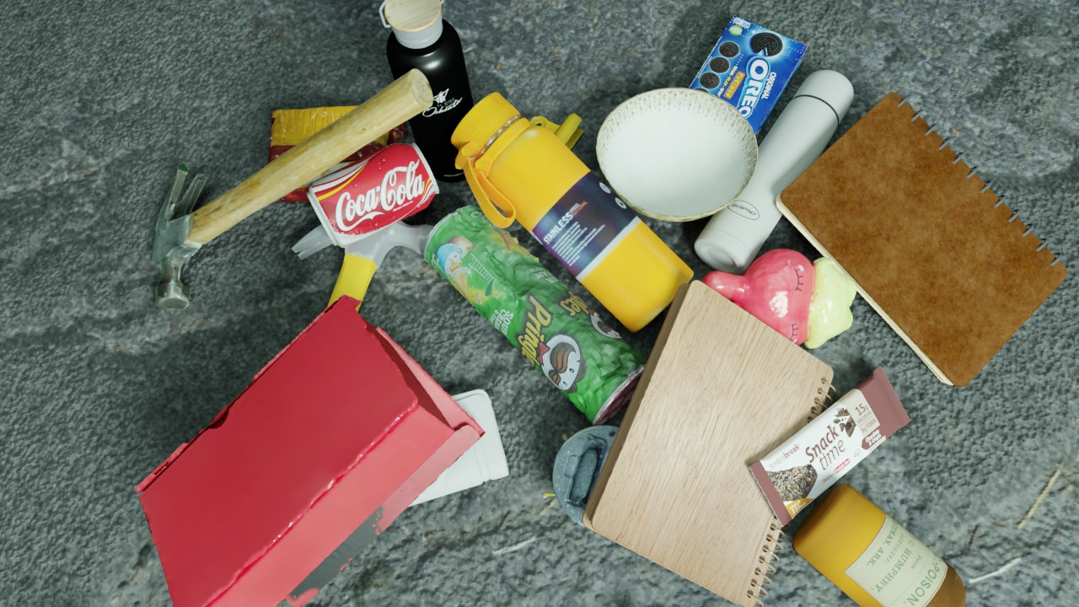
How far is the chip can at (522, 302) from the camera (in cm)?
67.5
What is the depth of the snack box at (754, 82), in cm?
77.0
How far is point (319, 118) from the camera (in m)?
0.739
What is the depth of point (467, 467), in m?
0.641
